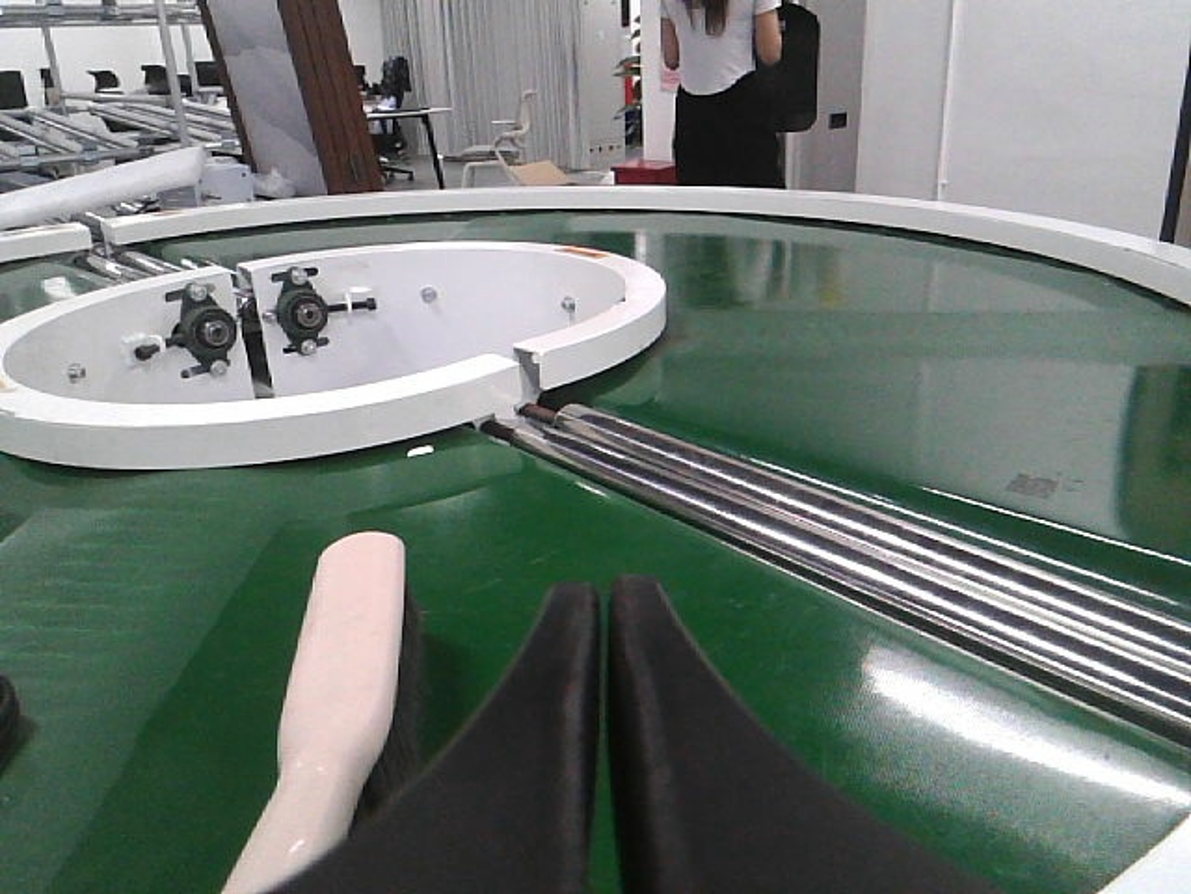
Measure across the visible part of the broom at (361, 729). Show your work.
Physical span: about 4.7 cm
Endpoints: (284, 707), (416, 745)
Span in pixels = sqrt((416 - 284)^2 + (745 - 707)^2) = 137 px
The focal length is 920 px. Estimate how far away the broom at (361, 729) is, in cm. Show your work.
Depth = focal length * physical span / span in pixels = 920 * 4.7 / 137 = 31.6 cm
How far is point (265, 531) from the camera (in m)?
0.54
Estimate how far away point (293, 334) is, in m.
1.11
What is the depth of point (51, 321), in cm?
87.2
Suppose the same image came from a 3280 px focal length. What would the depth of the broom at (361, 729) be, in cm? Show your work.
Depth = focal length * physical span / span in pixels = 3280 * 4.7 / 137 = 112.5 cm
